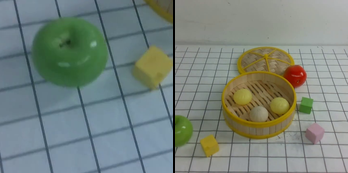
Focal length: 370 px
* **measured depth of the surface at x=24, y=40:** 47.5 cm
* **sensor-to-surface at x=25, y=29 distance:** 48.0 cm
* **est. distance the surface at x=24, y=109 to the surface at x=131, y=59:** 14.2 cm
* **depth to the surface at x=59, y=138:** 43.3 cm
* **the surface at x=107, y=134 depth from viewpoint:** 43.4 cm
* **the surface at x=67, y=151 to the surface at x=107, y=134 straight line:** 4.9 cm
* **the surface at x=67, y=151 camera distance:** 42.8 cm
